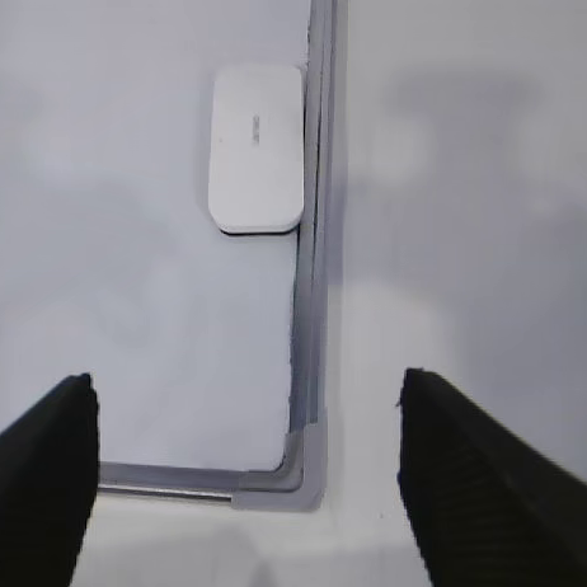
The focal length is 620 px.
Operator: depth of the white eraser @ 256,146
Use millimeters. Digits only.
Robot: 402
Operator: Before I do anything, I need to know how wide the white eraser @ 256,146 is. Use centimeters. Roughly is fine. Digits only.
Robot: 6
